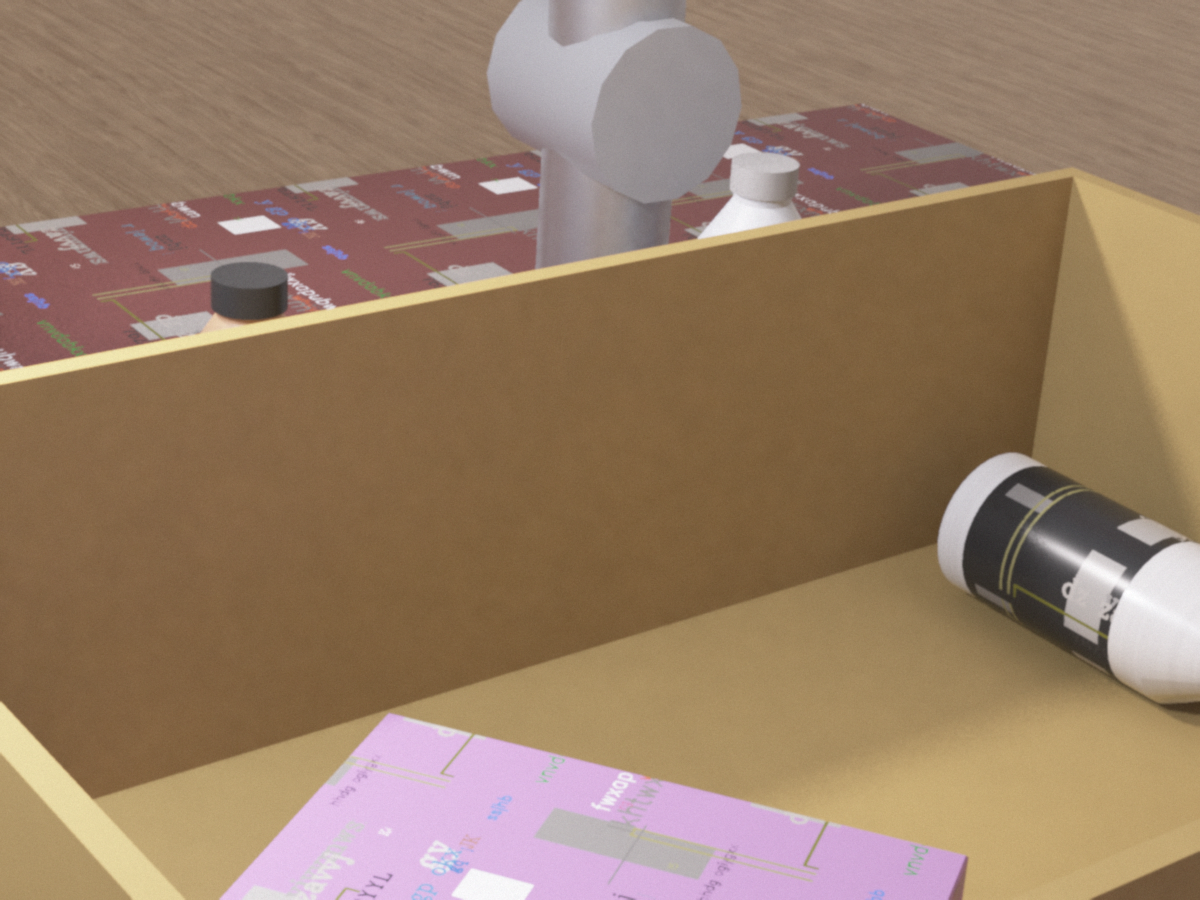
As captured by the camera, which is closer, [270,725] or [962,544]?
[270,725]

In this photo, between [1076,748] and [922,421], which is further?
[922,421]

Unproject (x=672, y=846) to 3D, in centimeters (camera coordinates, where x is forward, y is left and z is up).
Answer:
(74.9, -2.3, -12.4)

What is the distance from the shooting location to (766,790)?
0.89 meters

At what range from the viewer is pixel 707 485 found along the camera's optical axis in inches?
38.87

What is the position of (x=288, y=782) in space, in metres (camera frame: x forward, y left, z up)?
(0.876, 0.114, -0.122)

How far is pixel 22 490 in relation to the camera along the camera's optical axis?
2.603 ft

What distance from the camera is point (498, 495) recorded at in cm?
92.0

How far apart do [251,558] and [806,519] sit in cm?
27.4

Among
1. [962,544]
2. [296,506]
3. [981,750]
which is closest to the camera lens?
[296,506]

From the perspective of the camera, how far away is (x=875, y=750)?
921 millimetres

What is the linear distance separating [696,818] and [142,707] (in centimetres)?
21.7

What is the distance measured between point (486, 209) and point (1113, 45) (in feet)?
12.44

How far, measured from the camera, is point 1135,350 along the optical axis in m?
1.04

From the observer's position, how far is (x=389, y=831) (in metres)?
0.75

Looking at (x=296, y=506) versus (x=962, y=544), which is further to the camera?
(x=962, y=544)

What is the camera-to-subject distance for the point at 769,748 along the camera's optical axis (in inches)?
36.15

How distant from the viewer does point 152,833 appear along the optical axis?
84.1cm

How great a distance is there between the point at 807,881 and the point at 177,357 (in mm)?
274

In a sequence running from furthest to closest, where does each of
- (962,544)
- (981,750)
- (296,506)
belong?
(962,544) > (981,750) > (296,506)

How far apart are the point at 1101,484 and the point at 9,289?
0.61 meters

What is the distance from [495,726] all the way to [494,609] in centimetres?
4.8

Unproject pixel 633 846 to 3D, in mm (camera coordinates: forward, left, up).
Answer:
(747, -10, -124)
